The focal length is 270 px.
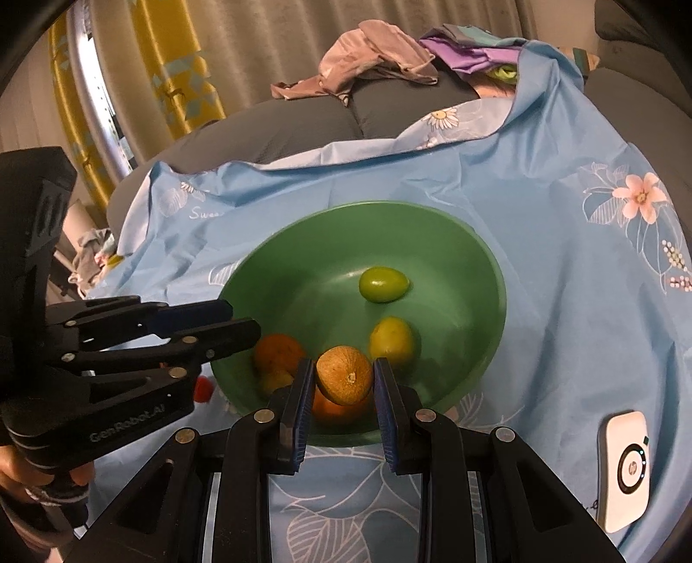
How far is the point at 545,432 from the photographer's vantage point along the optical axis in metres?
0.119

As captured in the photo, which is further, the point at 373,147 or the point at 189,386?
the point at 373,147

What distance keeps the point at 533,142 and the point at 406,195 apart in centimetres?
32.0

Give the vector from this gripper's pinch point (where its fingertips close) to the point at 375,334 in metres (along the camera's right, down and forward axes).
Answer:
(0.022, -0.008, 0.069)

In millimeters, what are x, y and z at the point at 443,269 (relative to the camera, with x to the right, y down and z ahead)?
(86, -24, 220)

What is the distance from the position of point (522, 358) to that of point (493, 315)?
8.0cm

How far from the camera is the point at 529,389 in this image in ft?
0.516

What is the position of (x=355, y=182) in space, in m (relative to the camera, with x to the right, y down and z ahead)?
(0.018, -0.206, 0.448)

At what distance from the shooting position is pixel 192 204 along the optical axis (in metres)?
0.529

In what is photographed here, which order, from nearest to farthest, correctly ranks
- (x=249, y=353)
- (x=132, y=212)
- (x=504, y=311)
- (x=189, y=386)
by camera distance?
(x=189, y=386) < (x=504, y=311) < (x=249, y=353) < (x=132, y=212)

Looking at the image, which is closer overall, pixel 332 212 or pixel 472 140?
pixel 332 212

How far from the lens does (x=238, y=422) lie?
0.072 meters

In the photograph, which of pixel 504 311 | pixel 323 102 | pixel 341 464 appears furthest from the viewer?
pixel 323 102

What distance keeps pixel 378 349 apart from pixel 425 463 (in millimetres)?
128

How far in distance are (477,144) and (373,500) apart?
0.520 m

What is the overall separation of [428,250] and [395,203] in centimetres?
5.1

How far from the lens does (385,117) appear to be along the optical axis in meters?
0.446

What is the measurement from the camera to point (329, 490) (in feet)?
0.484

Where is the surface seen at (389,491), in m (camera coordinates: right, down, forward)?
(0.029, 0.128, 0.140)

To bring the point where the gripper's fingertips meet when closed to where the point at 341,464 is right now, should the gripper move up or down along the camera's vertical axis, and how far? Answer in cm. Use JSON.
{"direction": "down", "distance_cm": 8.1}

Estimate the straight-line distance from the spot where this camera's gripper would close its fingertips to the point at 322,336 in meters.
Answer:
0.112

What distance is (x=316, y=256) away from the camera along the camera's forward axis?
26.2 centimetres

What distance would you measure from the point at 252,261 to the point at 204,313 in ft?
0.285

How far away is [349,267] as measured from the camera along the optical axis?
271 millimetres

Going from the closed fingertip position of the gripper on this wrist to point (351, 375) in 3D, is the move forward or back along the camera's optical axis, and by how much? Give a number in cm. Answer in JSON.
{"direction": "back", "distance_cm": 2.2}

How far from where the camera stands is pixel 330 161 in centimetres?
48.4

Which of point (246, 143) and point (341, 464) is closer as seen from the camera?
point (341, 464)
